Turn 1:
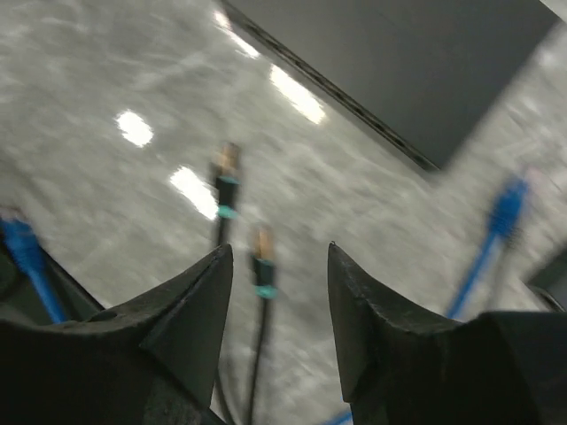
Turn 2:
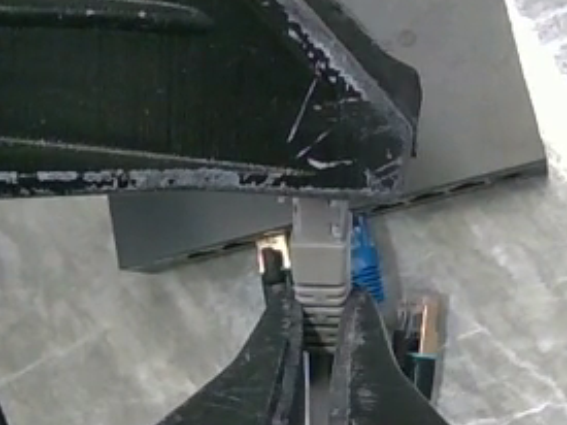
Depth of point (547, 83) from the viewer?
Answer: 28.6 cm
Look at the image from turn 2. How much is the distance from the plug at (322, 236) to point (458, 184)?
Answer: 14.5 cm
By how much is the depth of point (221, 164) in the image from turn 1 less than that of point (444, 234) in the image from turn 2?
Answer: 7.6 cm
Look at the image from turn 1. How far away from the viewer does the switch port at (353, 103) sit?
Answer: 19.1 cm
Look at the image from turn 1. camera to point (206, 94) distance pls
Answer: 21.1 cm
